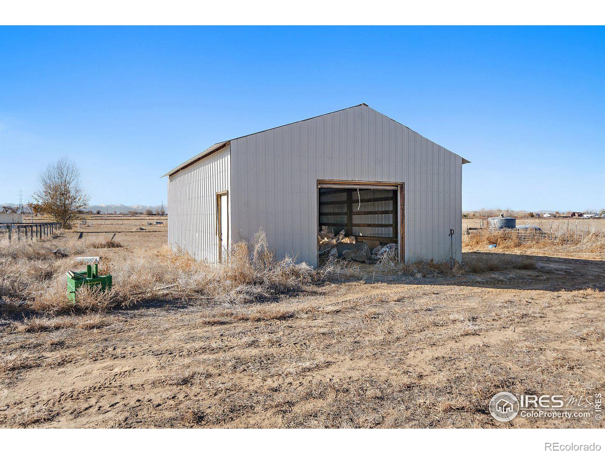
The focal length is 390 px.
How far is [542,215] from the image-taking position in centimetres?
7444

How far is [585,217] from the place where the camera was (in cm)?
6506

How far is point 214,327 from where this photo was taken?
20.0 ft

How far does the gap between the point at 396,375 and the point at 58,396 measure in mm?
3406

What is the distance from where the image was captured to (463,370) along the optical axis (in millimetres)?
4324

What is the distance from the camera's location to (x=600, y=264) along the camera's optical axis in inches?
562

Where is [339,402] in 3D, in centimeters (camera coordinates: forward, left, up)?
(362, -34, -163)

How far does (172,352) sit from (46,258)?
39.2 ft

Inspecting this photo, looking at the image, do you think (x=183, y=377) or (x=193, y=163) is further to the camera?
(x=193, y=163)

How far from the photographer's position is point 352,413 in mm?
3418

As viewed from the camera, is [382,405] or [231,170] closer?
[382,405]

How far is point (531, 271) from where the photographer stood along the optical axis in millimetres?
12359

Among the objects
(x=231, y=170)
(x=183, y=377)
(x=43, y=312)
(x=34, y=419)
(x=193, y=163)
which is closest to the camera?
(x=34, y=419)

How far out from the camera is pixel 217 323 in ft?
20.7

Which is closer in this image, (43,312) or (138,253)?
(43,312)

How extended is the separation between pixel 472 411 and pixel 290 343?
250 centimetres

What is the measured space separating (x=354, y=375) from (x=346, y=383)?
238 mm

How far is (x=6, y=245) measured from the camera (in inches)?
571

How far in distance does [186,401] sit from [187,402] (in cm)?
2

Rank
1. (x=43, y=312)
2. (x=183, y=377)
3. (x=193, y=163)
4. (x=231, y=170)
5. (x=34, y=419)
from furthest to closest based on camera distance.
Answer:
(x=193, y=163), (x=231, y=170), (x=43, y=312), (x=183, y=377), (x=34, y=419)

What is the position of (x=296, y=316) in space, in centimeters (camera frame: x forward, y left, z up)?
(675, 11, -155)

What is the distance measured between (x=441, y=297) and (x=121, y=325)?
20.7ft

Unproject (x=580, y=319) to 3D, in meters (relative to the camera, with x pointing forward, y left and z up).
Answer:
(6.54, -4.67, -1.56)
